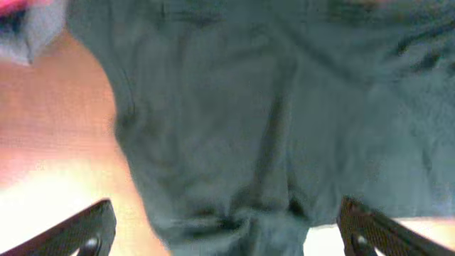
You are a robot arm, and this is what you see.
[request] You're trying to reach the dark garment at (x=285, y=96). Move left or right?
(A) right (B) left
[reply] (A) right
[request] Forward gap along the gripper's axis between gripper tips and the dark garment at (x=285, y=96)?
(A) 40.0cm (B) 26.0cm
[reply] (B) 26.0cm
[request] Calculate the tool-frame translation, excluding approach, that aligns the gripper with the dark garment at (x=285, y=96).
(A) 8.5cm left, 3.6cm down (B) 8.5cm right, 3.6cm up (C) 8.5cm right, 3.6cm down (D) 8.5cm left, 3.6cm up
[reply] (C) 8.5cm right, 3.6cm down
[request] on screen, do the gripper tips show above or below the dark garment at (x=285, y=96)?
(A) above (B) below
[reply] (B) below
